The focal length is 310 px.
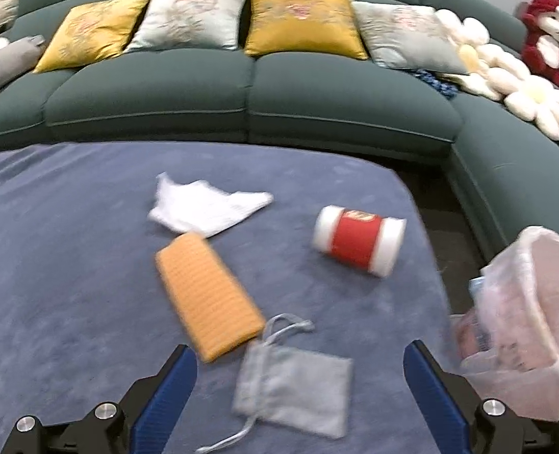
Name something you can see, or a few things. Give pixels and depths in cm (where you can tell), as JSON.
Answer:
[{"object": "orange cloth", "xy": [208, 296], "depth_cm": 28.7}, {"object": "grey drawstring pouch", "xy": [294, 390], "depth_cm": 24.2}, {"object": "crumpled white tissue", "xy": [205, 205], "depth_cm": 37.9}, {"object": "blue-covered table", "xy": [16, 296]}]

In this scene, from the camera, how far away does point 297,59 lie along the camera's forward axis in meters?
0.952

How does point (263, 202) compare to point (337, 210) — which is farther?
point (263, 202)

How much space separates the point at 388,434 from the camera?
22.3 cm

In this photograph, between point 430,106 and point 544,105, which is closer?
point 430,106

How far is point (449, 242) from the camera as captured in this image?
1029mm

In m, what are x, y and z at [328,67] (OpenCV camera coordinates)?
(0.152, -0.528, 0.930)

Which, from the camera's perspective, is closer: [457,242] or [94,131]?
[94,131]

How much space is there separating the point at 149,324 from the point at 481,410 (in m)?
0.287

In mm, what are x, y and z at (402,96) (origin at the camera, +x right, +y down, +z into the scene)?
(382, -426, 889)

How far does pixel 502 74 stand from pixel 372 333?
1.461 m

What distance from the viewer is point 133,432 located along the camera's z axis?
65mm

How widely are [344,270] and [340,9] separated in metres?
1.151

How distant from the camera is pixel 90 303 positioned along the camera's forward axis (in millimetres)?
284

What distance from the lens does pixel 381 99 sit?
34.59 inches

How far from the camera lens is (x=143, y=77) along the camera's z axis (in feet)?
2.760

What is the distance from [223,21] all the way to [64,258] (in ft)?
3.389

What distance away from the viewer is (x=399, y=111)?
0.882 meters
